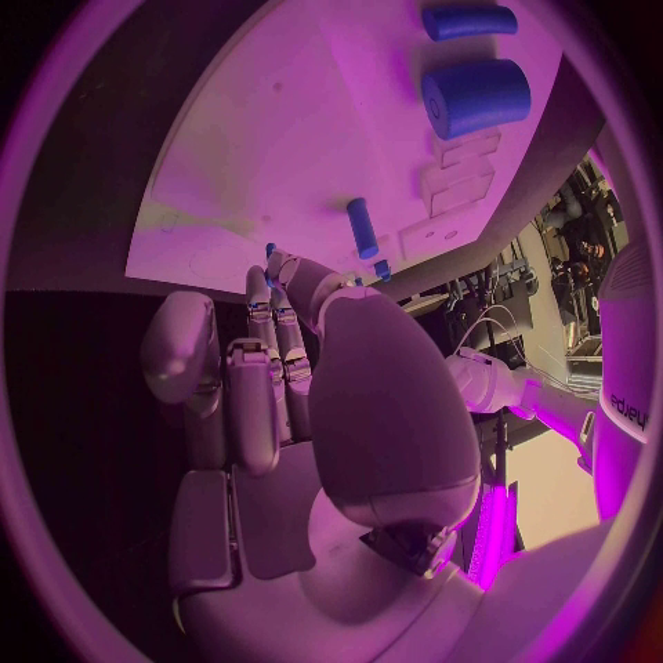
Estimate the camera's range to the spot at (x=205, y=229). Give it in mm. 126
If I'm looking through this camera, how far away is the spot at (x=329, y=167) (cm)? 11.4
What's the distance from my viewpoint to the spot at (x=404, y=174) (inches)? 5.1
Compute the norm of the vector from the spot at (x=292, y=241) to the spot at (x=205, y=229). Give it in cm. 8.7
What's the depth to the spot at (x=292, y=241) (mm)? 185
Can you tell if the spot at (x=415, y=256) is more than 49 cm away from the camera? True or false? false
